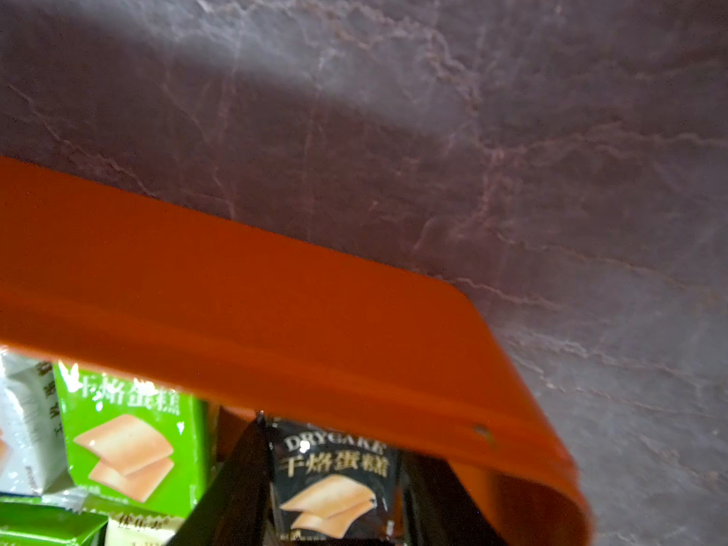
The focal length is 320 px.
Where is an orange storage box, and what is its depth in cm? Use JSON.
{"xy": [39, 260], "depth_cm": 5.9}
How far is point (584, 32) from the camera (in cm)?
7.9
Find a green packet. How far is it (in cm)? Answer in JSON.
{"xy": [135, 427], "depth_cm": 9.1}
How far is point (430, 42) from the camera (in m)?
0.081
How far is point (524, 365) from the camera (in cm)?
11.8
